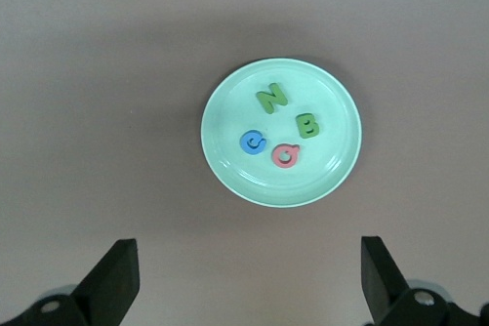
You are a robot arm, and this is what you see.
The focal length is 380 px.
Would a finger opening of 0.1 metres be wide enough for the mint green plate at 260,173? No.
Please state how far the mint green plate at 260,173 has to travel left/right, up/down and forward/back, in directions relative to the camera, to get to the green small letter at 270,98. 0.015 metres right, 0.100 metres up, 0.031 metres back.
